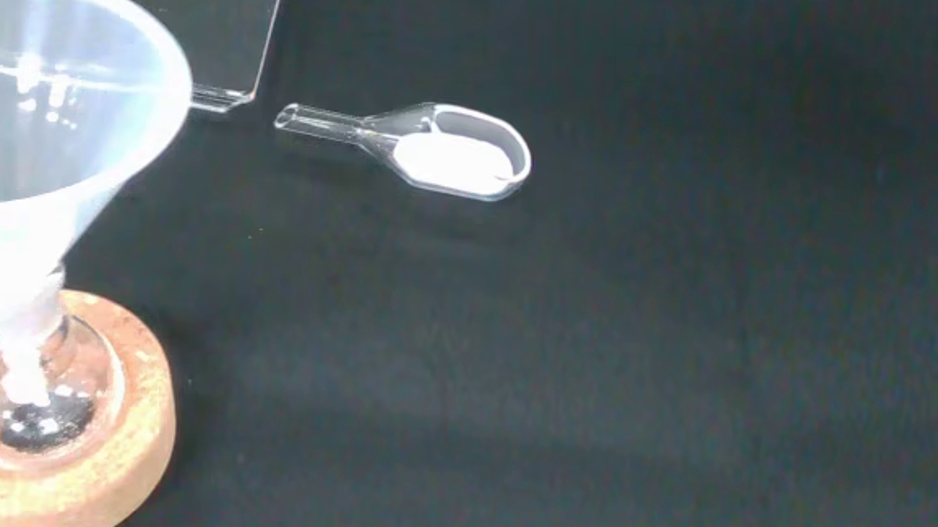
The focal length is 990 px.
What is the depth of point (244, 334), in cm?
36.5
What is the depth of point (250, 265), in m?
0.38
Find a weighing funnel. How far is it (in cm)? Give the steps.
Pixel: (442, 151)
Endpoints: (277, 115), (530, 166)
Size in the image = √((530 - 277)² + (166 - 115)²) = 258 px
True size ≈ 11.0 cm
Distance from the camera = focal length · true size / size in the image = 990 · 11.0 / 258 = 42.2 cm
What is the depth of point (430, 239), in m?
0.40
